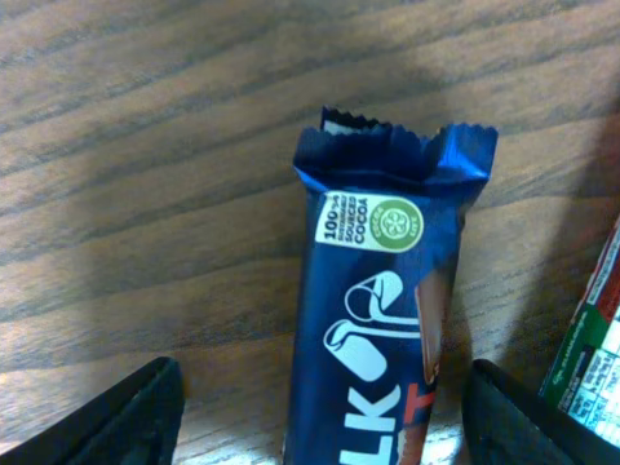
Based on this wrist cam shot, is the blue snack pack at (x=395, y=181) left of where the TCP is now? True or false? false
